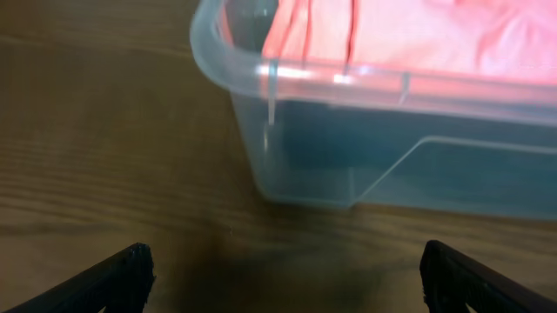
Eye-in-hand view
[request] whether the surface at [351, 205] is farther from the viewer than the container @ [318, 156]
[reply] Yes.
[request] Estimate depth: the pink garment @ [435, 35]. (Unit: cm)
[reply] 13.1 cm.
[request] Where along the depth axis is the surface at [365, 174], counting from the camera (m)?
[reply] 0.165 m.
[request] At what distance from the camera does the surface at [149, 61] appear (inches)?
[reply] 11.1 in.
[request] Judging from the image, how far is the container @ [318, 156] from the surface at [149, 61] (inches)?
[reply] 8.8 in.
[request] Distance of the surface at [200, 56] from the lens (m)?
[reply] 0.095 m.
